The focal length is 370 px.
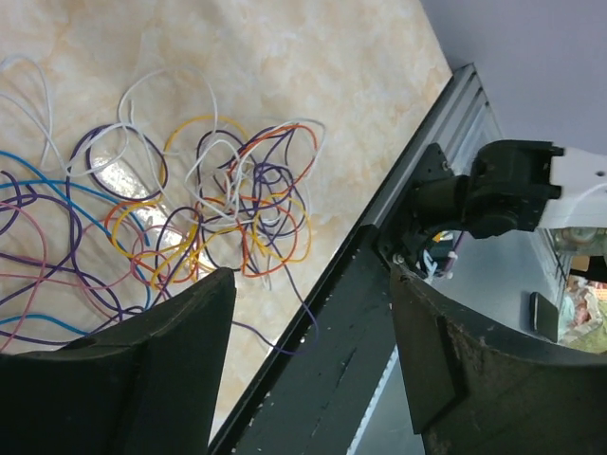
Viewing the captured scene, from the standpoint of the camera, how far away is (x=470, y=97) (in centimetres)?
60.0

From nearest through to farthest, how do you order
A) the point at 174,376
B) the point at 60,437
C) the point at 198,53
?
the point at 60,437
the point at 174,376
the point at 198,53

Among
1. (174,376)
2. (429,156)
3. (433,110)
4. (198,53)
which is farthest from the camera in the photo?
(433,110)

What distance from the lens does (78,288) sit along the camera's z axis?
0.717ft

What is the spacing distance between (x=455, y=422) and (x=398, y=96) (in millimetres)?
442

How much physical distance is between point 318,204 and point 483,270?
0.356 m

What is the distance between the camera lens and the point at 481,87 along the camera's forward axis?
0.628 metres

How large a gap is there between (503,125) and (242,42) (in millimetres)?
539

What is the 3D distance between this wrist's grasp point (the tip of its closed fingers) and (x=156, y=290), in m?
0.145

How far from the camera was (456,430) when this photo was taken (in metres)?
0.079

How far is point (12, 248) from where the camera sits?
199mm

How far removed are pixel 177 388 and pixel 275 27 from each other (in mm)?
332

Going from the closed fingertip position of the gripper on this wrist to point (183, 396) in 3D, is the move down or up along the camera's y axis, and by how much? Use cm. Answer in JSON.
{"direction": "down", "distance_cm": 2.3}

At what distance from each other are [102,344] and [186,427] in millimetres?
36

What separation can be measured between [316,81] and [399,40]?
0.594 feet

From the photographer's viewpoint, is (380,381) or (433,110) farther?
(433,110)

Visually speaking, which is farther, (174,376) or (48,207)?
(48,207)

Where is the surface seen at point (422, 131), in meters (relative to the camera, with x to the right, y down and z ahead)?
(0.154, -0.130, 0.497)

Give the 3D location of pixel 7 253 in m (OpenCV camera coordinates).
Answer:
(-0.163, 0.014, 0.198)

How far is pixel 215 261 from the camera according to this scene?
0.280 meters

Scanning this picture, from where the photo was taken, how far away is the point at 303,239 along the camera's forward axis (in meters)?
0.341

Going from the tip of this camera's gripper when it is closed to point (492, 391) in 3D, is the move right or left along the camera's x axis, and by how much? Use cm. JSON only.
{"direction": "right", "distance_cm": 3.1}

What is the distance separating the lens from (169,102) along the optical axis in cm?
26.4

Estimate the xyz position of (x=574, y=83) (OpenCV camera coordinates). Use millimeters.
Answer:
(404, -219, 557)

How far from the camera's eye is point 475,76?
61.5 centimetres

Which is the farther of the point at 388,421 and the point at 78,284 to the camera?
the point at 388,421

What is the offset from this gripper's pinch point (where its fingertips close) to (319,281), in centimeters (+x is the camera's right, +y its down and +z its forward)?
(0.9, 3.1, 20.3)
